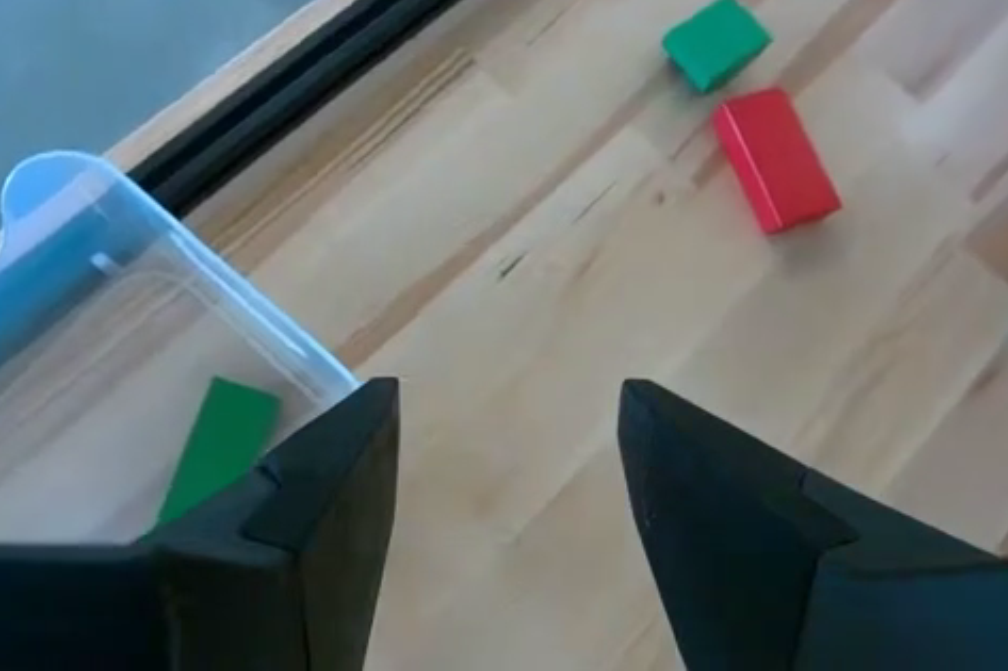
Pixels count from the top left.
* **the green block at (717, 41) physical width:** 1.6 in
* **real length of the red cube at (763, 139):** 2.4 in
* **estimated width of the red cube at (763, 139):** 1.3 in
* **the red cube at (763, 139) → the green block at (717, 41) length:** 1.9 in
